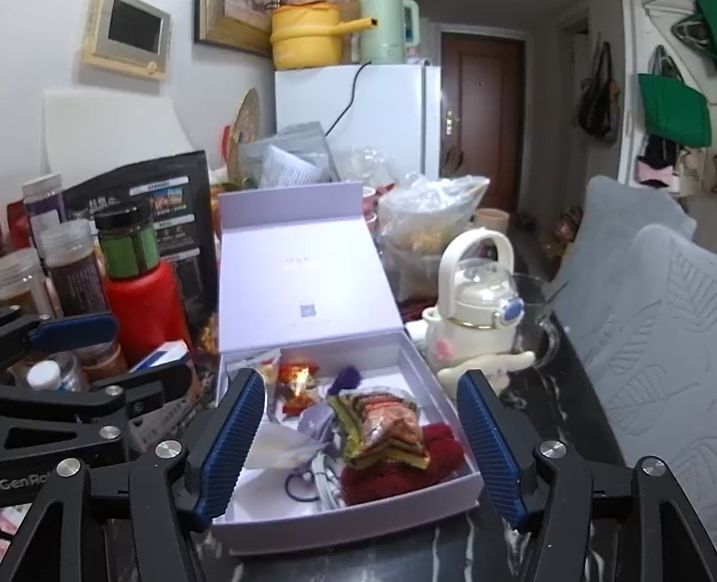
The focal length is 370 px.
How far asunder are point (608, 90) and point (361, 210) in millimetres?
2038

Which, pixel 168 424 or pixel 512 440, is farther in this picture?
pixel 168 424

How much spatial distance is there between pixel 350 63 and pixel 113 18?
0.827m

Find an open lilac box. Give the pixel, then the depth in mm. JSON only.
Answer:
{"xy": [363, 524], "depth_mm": 251}

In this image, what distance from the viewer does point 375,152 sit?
31.59 inches

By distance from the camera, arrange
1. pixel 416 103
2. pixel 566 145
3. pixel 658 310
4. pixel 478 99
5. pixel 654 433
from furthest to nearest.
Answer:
pixel 478 99, pixel 566 145, pixel 416 103, pixel 658 310, pixel 654 433

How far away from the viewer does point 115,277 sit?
354mm

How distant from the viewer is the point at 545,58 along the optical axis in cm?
263.3

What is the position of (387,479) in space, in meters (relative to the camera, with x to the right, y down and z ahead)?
(0.023, 0.151, 0.267)

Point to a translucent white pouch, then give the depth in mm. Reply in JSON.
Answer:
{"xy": [282, 452], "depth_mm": 293}

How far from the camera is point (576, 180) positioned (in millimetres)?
2380

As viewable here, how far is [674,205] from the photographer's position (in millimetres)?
578

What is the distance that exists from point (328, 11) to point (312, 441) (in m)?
1.101

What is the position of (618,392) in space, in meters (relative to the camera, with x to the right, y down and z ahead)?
(0.375, 0.151, 0.424)

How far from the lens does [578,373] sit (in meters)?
0.438

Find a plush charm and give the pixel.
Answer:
[488, 370]

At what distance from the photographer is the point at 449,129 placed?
3.573 metres

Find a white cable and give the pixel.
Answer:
[321, 476]

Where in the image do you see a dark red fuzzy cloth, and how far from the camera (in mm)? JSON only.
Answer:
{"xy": [390, 482], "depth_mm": 266}

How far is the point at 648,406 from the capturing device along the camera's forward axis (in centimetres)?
35.9

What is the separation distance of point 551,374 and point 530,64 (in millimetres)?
3835

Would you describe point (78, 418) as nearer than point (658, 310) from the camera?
Yes
